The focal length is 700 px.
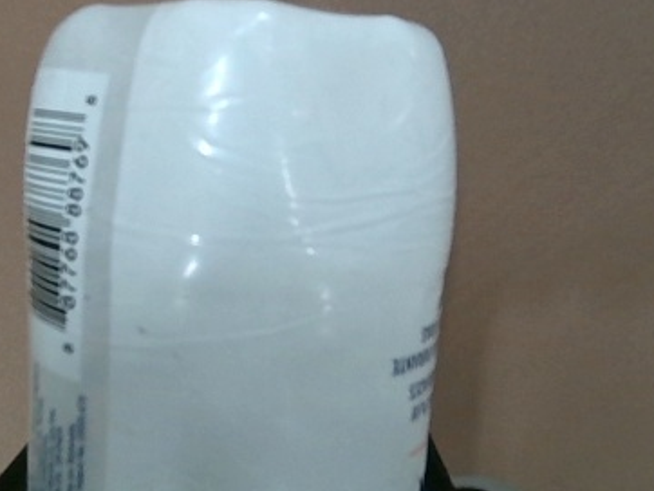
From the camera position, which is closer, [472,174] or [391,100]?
[391,100]

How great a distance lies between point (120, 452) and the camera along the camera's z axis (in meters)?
0.10

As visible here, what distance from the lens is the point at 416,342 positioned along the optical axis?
114 millimetres

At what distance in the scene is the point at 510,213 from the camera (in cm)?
18.7

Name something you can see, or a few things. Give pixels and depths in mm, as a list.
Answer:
- can [241,300]: 103 mm

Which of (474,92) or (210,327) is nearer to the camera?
(210,327)

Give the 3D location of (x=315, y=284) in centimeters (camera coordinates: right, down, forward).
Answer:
(-0.2, 0.6, 10.6)

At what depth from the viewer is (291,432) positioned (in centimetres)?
10.8

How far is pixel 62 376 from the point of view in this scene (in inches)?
4.07

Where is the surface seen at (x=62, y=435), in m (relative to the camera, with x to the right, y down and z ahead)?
(-0.039, 0.028, 0.104)

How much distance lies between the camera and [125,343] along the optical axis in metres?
0.10

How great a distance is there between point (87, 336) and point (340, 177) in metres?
0.04

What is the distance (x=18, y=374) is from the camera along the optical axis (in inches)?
8.50

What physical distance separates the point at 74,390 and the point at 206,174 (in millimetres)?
37

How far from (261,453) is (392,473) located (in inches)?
0.87

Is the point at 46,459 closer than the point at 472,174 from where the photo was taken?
Yes

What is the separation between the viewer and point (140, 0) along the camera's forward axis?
7.15 inches
